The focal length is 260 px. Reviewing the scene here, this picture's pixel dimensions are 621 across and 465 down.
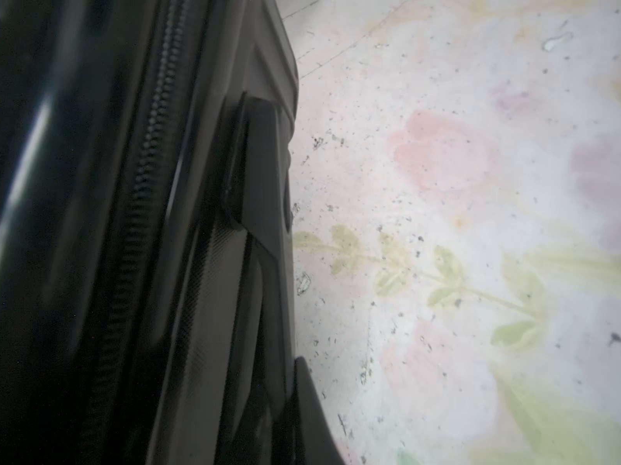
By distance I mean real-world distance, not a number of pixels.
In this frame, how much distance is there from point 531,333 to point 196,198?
199 mm

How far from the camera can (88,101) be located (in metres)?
0.054

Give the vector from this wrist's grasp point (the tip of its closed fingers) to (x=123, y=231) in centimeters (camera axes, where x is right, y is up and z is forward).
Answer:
(-3.7, 4.9, -3.5)

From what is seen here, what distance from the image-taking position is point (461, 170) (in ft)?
0.631

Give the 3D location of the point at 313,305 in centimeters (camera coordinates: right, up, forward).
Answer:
(0.1, -5.0, 19.2)

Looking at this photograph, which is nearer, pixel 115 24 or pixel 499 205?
pixel 115 24

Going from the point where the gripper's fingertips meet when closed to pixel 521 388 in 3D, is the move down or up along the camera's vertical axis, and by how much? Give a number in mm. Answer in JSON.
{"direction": "down", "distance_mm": 35}

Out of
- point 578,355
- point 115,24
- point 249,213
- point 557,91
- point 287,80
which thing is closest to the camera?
point 115,24

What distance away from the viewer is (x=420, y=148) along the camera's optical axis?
0.200 m

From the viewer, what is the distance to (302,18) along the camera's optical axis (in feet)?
0.791

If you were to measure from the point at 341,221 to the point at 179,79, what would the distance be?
15.1cm

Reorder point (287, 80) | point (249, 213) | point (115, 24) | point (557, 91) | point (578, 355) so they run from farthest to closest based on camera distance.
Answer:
point (557, 91)
point (578, 355)
point (287, 80)
point (249, 213)
point (115, 24)

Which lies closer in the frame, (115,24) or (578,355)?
(115,24)

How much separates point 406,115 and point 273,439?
0.209 meters

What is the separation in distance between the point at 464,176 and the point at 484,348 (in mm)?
104

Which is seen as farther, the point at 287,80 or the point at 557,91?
the point at 557,91

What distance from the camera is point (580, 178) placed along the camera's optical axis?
0.589ft

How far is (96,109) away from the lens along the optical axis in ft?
0.180

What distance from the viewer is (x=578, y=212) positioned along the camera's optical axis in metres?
0.176

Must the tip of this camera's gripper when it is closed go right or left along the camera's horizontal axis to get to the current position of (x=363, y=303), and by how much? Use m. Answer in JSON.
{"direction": "right", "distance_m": 0.046}

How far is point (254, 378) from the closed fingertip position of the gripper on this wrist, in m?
0.010

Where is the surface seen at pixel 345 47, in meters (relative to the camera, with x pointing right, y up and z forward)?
(0.029, 0.151, 0.227)

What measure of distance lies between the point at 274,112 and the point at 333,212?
119mm

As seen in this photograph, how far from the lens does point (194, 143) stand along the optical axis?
68mm

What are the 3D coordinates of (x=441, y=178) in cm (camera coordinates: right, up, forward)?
(9.1, 3.6, 19.3)

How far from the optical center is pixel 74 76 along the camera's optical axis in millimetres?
53

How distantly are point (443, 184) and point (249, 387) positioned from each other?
0.567 ft
